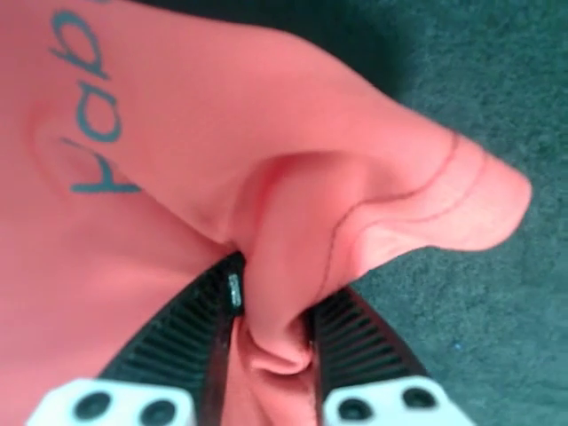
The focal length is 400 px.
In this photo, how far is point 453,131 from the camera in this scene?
111 millimetres

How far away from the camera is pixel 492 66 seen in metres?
0.105

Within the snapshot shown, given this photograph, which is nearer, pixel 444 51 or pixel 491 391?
pixel 444 51

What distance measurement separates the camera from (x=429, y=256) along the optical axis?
129 mm

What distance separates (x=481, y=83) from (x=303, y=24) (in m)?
0.049

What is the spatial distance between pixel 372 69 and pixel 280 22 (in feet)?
0.087

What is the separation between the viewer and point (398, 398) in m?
0.075

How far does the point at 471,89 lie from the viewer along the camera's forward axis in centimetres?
10.7

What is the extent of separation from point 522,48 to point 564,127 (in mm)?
25

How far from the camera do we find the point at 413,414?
74 millimetres

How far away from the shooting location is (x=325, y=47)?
0.344 feet

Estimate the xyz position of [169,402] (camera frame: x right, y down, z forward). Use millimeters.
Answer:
(-21, 37, 76)

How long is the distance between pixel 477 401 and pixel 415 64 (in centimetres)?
12.9

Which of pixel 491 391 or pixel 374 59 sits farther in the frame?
pixel 491 391

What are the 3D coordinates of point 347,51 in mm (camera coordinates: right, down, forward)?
(18, -40, 105)

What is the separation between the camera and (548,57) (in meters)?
0.103

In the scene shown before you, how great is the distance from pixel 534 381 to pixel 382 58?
0.431 feet

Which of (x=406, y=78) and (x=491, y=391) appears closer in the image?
(x=406, y=78)

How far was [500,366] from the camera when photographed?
147 millimetres

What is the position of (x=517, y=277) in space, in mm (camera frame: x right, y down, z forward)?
(77, 23, 131)

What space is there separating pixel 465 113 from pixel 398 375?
0.232 ft
